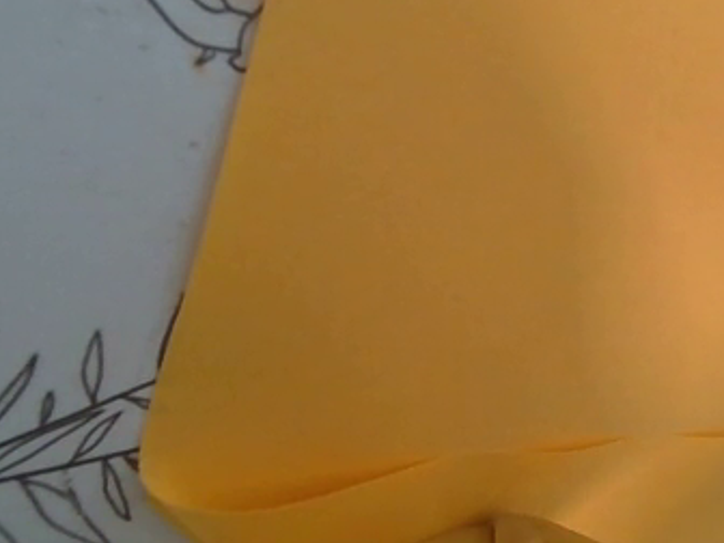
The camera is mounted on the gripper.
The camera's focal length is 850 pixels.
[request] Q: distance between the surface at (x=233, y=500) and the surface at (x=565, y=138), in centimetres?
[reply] The distance of the surface at (x=233, y=500) from the surface at (x=565, y=138) is about 4.0 centimetres.
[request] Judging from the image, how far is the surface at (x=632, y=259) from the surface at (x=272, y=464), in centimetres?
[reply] The surface at (x=632, y=259) and the surface at (x=272, y=464) are 3.9 centimetres apart.
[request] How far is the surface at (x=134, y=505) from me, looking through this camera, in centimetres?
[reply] The z-distance from the camera to the surface at (x=134, y=505) is 6.7 centimetres.
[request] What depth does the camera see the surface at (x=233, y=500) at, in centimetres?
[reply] From the viewpoint of this photo, the surface at (x=233, y=500) is 7.1 centimetres away.
